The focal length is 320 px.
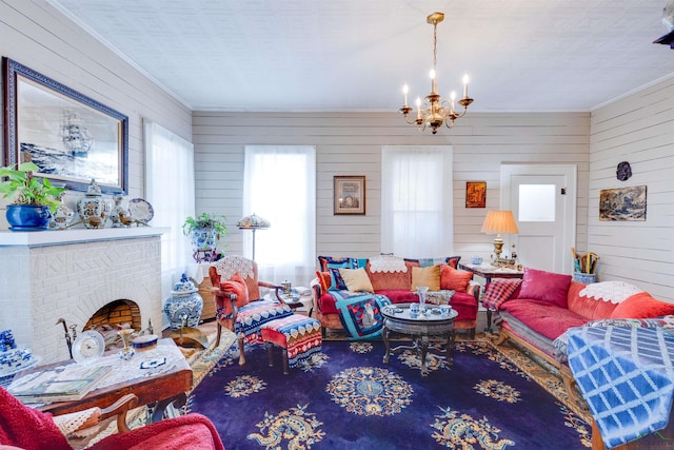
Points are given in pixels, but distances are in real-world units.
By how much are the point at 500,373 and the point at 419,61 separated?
3141 millimetres

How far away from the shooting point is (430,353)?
11.0 feet

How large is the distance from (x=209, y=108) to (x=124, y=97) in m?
1.58

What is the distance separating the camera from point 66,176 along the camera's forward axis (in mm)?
2584

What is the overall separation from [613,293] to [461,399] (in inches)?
68.6

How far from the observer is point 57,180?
8.19ft

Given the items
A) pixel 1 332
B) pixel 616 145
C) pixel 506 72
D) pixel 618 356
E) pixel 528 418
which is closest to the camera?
pixel 618 356

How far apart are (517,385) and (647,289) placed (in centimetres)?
279

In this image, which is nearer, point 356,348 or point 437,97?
point 437,97

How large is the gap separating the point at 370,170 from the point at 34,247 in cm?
396

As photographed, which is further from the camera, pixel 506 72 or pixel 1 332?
pixel 506 72

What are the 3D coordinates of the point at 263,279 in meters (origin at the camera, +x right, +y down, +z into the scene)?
(-1.11, 0.83, 4.87)

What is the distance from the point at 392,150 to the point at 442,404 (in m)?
3.55

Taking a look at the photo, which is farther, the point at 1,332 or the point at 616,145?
the point at 616,145

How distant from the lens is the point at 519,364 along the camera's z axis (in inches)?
121

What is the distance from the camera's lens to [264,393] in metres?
2.56

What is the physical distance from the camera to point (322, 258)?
4.33 metres

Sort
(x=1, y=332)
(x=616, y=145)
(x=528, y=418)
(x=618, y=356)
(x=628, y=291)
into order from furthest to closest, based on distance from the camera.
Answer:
(x=616, y=145)
(x=628, y=291)
(x=528, y=418)
(x=1, y=332)
(x=618, y=356)

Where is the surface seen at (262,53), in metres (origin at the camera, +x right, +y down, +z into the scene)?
(-0.74, -1.71, 3.21)

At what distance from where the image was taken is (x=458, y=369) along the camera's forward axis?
296cm

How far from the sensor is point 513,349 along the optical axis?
135 inches

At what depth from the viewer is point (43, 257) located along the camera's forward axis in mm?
2020

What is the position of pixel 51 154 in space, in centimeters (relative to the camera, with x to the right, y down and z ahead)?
(-218, -54, 245)
